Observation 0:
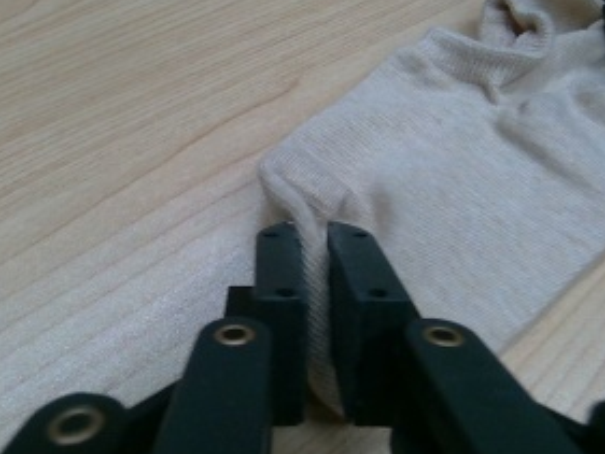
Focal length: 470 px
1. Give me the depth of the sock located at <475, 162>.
around 12.7 centimeters
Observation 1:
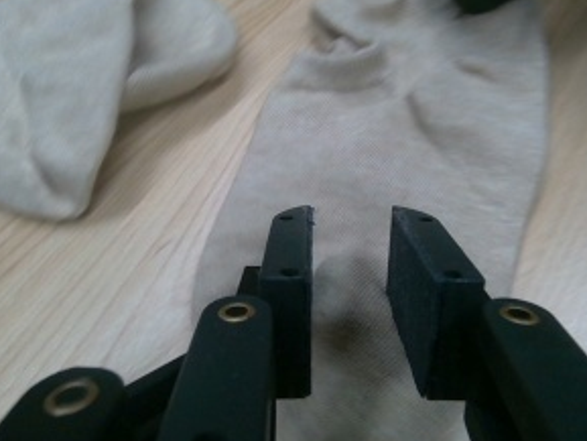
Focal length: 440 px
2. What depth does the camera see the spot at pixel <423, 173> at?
around 11.5 centimeters
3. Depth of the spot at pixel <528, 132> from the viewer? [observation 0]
around 13.4 centimeters
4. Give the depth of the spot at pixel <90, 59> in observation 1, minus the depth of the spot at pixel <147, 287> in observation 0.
2.2 centimeters
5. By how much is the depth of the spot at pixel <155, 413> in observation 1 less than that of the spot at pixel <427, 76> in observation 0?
8.7 centimeters
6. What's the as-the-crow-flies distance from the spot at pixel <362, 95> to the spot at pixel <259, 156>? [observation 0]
around 3.7 centimeters
